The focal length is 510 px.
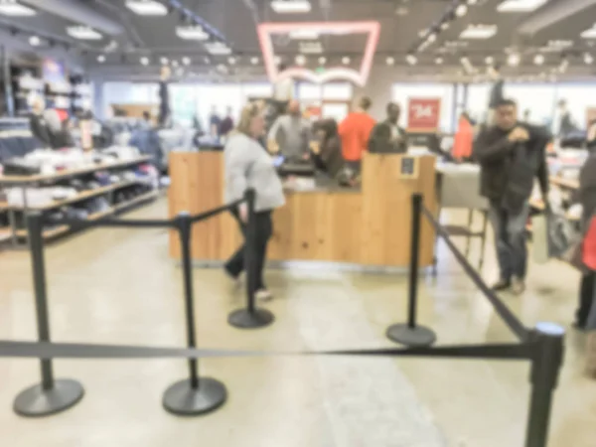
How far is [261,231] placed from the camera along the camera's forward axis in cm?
388

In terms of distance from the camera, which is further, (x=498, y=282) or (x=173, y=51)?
(x=173, y=51)

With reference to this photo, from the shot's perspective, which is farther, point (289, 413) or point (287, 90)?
point (287, 90)

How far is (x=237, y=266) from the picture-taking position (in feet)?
13.8

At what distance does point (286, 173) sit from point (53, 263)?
8.35ft

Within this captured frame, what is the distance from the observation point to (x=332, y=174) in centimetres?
547

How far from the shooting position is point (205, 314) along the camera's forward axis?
3844mm

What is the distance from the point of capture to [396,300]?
4.19 m

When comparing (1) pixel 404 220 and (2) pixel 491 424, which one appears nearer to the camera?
(2) pixel 491 424

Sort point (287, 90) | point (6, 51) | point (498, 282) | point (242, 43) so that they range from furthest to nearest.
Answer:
point (242, 43) → point (6, 51) → point (287, 90) → point (498, 282)

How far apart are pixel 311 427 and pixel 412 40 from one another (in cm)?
1529

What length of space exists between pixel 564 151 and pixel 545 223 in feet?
9.57

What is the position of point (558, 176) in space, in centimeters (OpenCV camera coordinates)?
(291, -53, 567)

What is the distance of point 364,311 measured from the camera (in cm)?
395

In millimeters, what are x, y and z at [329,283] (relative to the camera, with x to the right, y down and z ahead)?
(282, 543, 4590)

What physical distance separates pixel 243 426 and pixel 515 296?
2827 millimetres

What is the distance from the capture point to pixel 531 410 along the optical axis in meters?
1.33

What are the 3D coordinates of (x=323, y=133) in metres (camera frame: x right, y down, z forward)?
(0.28, -0.98, 5.55)

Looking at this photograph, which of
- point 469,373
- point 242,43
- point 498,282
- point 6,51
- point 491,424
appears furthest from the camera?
point 242,43

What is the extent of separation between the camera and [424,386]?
2844mm

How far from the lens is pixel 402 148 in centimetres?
479

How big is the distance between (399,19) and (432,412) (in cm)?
1479

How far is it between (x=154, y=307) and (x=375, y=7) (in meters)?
12.9
